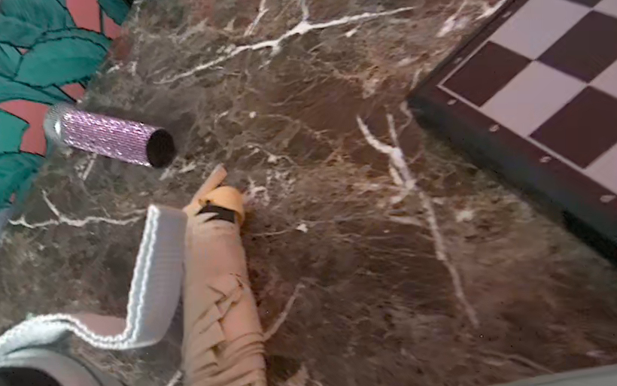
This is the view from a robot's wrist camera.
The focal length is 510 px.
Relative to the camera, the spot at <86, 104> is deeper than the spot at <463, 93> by 0.326 metres.
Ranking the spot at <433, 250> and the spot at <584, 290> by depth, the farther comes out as the spot at <433, 250>.
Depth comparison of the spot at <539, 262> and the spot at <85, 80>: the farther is the spot at <85, 80>.
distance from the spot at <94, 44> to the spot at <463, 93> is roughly 0.586 metres
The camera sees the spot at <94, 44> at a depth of 0.730 metres.
